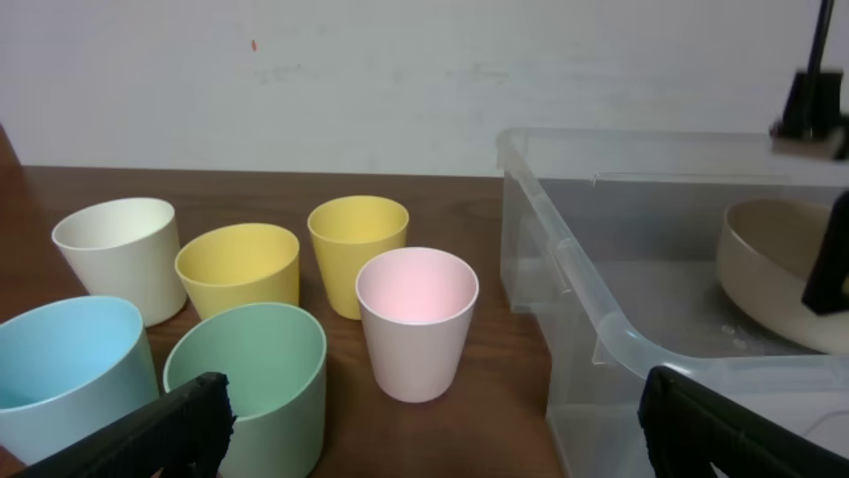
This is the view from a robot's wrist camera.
If this photo were placed immediately to the right of another photo, would the mint cup @ column 260, row 344 be closer to the join than to this photo's outer edge?
yes

A robot computes the horizontal offset from the pink cup @ column 417, row 280 to the mint cup @ column 260, row 344 in image pixels, with x increasing rightward. Is that offset positive or negative?
negative

